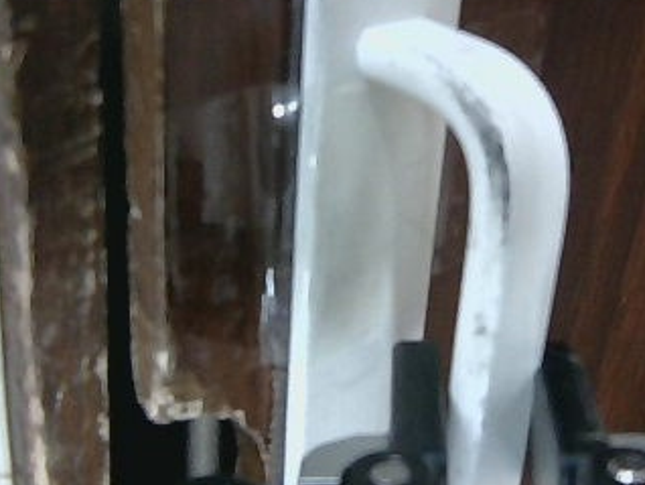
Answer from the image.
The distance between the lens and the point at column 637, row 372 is 26.9 centimeters.
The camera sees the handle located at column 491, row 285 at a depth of 12.8 centimeters.
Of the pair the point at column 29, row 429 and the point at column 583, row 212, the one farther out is the point at column 583, row 212.
